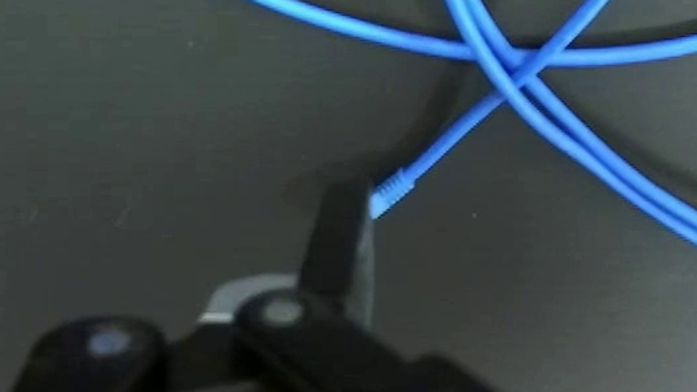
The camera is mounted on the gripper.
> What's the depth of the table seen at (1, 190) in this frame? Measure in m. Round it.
0.39
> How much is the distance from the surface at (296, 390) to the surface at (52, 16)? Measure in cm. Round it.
27
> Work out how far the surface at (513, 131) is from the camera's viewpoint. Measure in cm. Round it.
36
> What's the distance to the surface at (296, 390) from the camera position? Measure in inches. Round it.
4
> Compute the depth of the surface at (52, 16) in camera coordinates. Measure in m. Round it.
0.34
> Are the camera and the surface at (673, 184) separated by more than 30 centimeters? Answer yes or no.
Yes.
